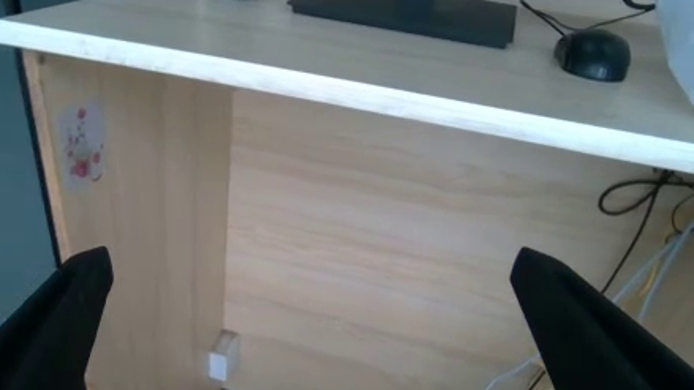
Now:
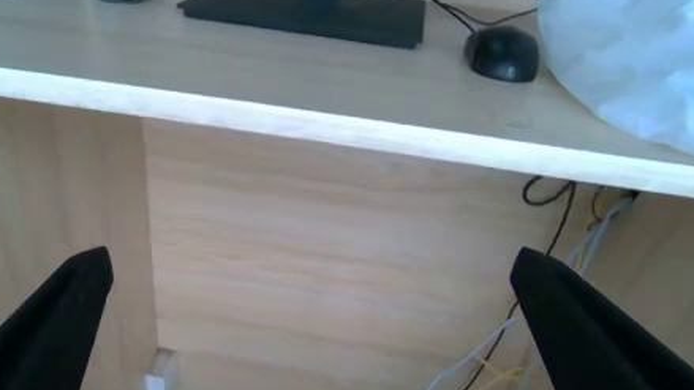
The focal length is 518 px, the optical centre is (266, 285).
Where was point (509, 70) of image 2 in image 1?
[600, 70]
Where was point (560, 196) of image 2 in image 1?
[638, 206]
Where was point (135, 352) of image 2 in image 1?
[201, 332]
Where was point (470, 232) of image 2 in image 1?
[540, 237]
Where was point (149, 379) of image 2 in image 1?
[213, 357]
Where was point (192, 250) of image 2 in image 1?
[265, 236]
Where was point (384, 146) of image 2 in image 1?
[477, 127]
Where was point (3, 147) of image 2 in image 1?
[123, 121]
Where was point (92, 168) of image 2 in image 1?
[187, 149]
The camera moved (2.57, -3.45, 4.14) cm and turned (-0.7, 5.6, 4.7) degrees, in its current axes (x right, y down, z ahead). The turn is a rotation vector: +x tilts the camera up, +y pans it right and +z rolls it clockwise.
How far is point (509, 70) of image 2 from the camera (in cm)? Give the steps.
Same point in image 1: (600, 70)
Lens distortion: too large to triangulate
Depth by eye ≈ 37.5 cm
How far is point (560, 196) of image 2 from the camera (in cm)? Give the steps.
Same point in image 1: (638, 206)
Lens distortion: too large to triangulate
Depth by eye ≈ 72.5 cm
